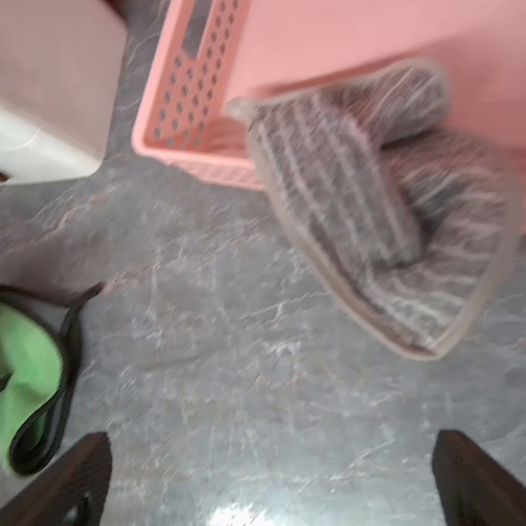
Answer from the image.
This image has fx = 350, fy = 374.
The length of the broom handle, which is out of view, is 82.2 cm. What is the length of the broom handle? The broom handle is 82.2 cm long.
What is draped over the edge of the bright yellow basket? The basket is pink, not yellow; a cloth is.
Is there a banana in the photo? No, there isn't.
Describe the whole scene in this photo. A grey striped cloth with a pale border hangs over the edge of a pink plastic basket on a grey marbled surface. A green item with black edging lies at the left, and part of a whitish object is in the upper left corner. Two dark gripper tips show at the bottom corners.
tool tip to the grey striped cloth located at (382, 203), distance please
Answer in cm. 12.9 cm
